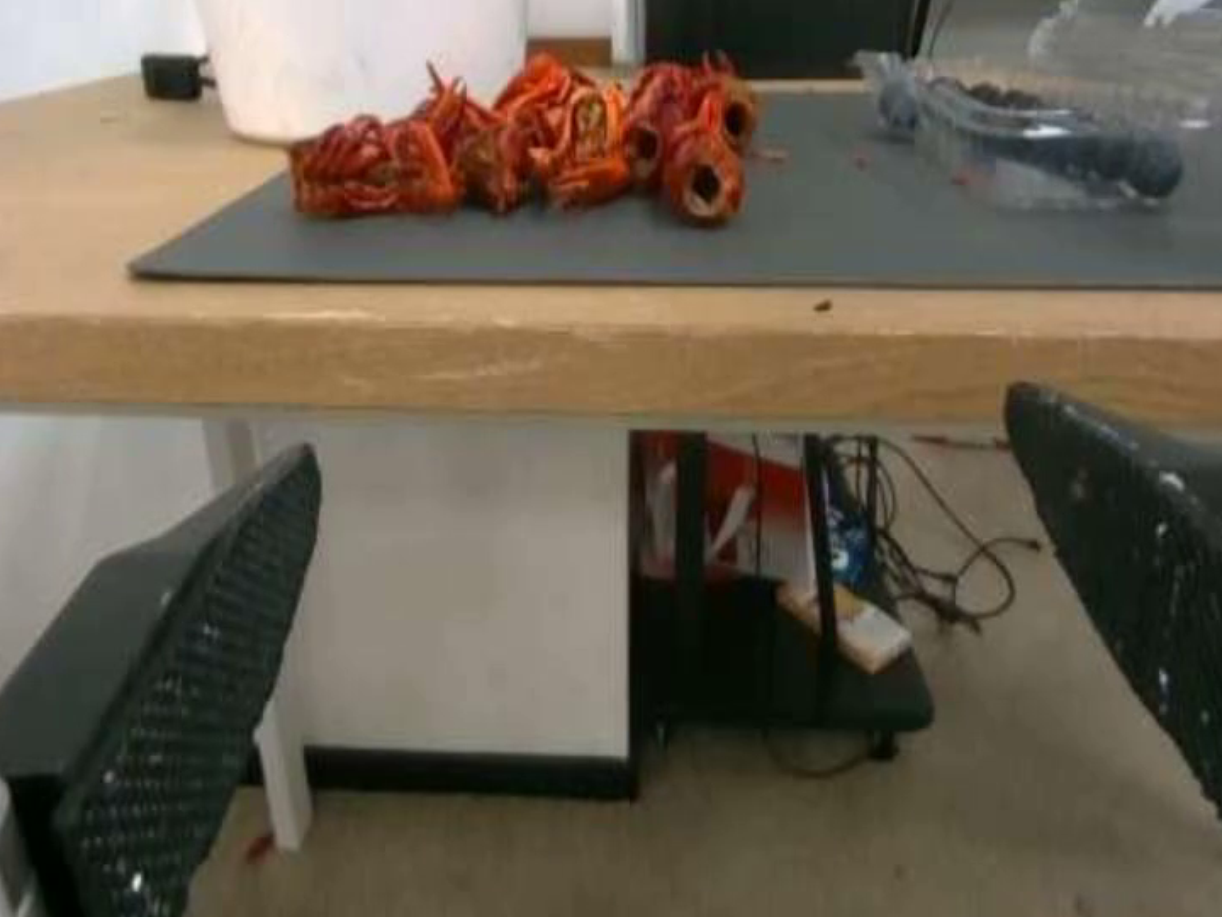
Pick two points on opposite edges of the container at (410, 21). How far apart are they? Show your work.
Real size ~ 18.9 cm
Endpoints: (205, 32), (526, 16)
Size in pixels = sqrt((526 - 205)**2 + (32 - 16)**2) = 321 px
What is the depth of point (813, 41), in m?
0.699
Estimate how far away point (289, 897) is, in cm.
105.3
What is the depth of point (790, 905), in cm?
102.9
